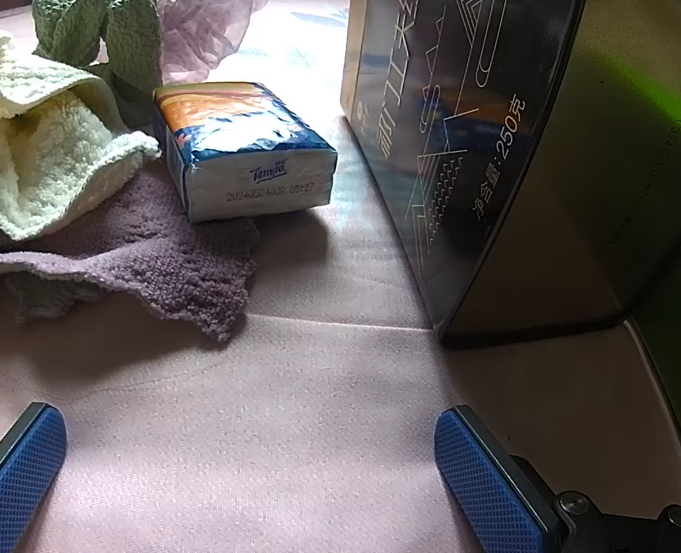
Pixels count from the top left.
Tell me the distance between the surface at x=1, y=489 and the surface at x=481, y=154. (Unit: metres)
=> 0.128 m.
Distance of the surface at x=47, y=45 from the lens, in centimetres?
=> 15.9 cm.
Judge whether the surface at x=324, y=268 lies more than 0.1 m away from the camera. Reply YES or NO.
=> YES.
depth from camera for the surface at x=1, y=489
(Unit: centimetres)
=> 6.1 cm.
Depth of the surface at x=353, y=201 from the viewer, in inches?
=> 6.8 in.
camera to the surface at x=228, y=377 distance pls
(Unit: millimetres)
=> 113 mm.
